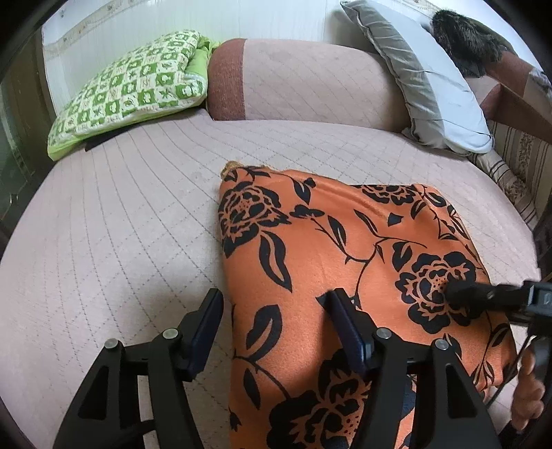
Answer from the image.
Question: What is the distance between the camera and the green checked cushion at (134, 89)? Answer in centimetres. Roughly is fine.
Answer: 30 centimetres

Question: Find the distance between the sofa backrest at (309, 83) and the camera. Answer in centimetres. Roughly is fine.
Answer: 39 centimetres

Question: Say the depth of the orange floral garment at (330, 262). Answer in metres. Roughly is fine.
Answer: 0.12 metres

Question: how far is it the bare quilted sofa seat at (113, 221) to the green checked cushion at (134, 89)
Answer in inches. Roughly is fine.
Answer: 13 inches

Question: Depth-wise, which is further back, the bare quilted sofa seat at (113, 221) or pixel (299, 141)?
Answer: Pixel (299, 141)

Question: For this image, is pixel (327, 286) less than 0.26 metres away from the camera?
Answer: Yes

